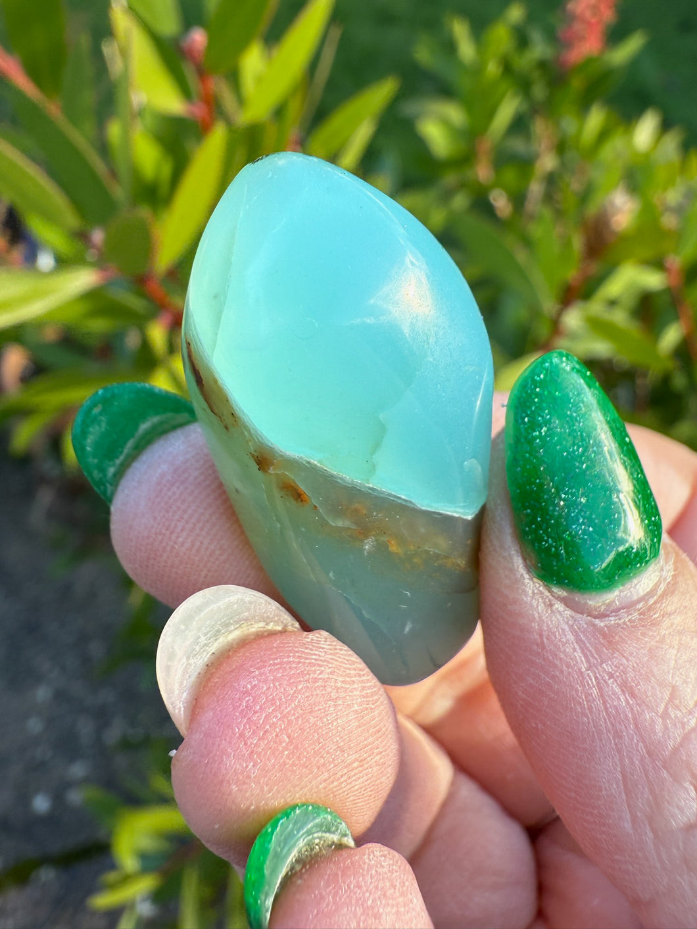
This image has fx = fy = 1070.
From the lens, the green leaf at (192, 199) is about 27 centimetres away.
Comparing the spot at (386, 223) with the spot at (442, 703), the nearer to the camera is the spot at (386, 223).
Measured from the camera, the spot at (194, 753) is 19 centimetres away.
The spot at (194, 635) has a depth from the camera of 20 centimetres.
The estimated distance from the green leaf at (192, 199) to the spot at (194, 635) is 12 centimetres.
